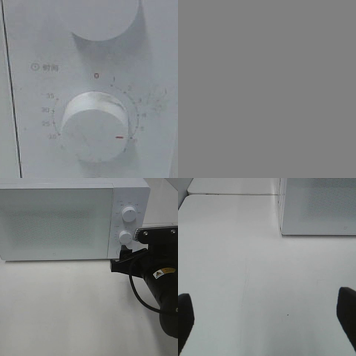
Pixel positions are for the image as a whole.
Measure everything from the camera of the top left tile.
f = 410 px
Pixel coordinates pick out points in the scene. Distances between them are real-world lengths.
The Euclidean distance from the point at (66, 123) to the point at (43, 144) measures 1.3 inches.
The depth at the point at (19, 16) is 8.1 inches.
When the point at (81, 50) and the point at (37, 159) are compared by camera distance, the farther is the point at (37, 159).
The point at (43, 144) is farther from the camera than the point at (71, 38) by 1.3 inches.
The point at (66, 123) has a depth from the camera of 8.5 inches.
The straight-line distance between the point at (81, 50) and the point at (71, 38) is 0.3 inches.
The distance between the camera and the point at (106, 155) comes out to 8.8 inches.
